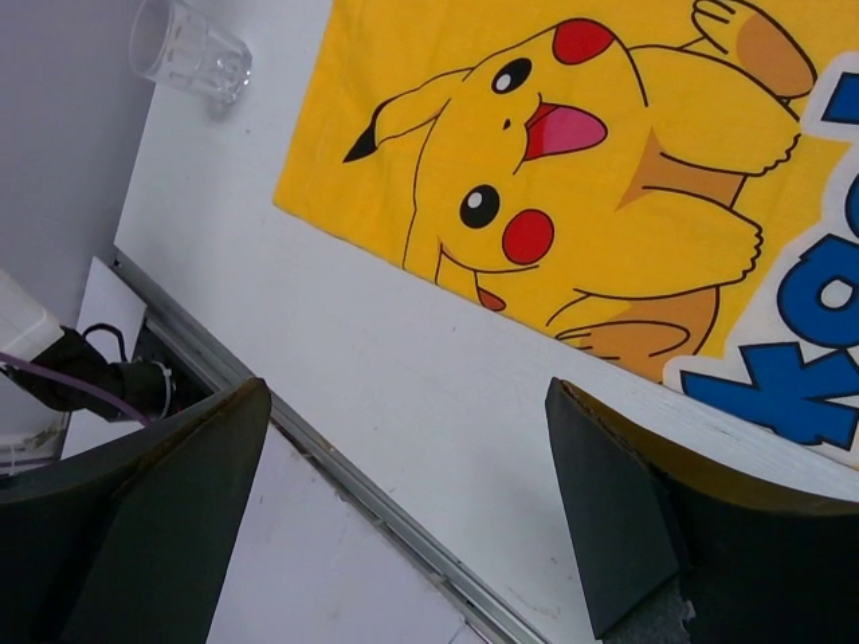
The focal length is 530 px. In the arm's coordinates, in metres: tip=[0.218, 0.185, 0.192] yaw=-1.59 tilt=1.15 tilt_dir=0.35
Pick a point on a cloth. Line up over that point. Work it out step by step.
Cloth: at (576, 176)
Where the gripper would land: (617, 395)
Offset right in the image ~ -0.018 m
Offset up in the image ~ 0.129 m
Image right, in the arm's axes = (cos(yaw), sin(yaw)) = (cos(-1.59), sin(-1.59)) = (-0.019, -1.000)
Image up, in the arm's axes = (-sin(yaw), cos(yaw)) = (1.000, -0.019)
Move = offset right * image right + offset up * image up = -0.018 * (-0.019, -1.000) + 0.129 * (1.000, -0.019) = (0.129, 0.016) m
New position = tip + move = (0.218, 0.185) + (0.129, 0.016) = (0.347, 0.201) m
Distance to move = sqrt(0.129**2 + 0.016**2) = 0.130 m
Lined up before the move (within 0.02 m)? 0.130 >= 0.02, so no
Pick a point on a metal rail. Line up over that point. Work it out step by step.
Metal rail: at (334, 470)
Where the gripper would land: (617, 395)
Offset right in the image ~ -0.231 m
Offset up in the image ~ -0.061 m
Image right, in the arm's axes = (cos(yaw), sin(yaw)) = (cos(-1.59), sin(-1.59)) = (-0.019, -1.000)
Image up, in the arm's axes = (-sin(yaw), cos(yaw)) = (1.000, -0.019)
Move = offset right * image right + offset up * image up = -0.231 * (-0.019, -1.000) + (-0.061) * (1.000, -0.019) = (-0.057, 0.232) m
New position = tip + move = (0.218, 0.185) + (-0.057, 0.232) = (0.161, 0.417) m
Distance to move = sqrt((-0.057)**2 + 0.232**2) = 0.239 m
Lined up before the move (within 0.02 m)? 0.239 >= 0.02, so no
